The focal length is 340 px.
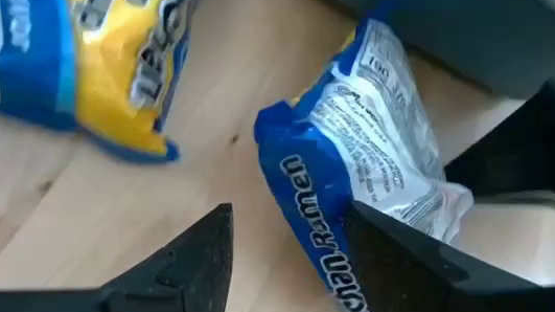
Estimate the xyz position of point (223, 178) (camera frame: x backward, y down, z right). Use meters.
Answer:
(-0.151, 0.010, -0.025)

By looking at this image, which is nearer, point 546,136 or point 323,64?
point 546,136

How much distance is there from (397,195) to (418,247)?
5.0 centimetres

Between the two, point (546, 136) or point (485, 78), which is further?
point (485, 78)

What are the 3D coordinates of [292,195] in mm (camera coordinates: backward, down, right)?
(-114, 13, 5)

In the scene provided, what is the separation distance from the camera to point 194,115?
148 mm

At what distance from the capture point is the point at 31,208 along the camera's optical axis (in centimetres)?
11.5

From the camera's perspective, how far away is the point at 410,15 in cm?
18.1

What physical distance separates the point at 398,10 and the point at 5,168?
189mm

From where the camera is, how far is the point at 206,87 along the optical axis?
0.500 ft

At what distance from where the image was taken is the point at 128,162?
0.132 metres

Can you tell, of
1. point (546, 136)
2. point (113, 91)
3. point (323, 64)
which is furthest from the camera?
point (323, 64)

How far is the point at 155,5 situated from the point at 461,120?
0.210 metres

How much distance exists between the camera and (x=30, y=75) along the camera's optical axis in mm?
90

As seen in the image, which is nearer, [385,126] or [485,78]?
[385,126]

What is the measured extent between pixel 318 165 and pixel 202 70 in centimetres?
7.8

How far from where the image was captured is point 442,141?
225 millimetres

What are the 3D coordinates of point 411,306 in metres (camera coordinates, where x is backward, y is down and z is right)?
(-0.071, 0.031, 0.028)

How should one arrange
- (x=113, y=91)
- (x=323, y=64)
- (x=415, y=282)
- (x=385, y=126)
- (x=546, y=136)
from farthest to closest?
(x=323, y=64) → (x=546, y=136) → (x=385, y=126) → (x=113, y=91) → (x=415, y=282)

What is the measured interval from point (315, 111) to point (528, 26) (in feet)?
0.431

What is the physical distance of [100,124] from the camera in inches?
4.16

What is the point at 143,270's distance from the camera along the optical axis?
0.206 feet

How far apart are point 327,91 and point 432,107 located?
0.442 ft
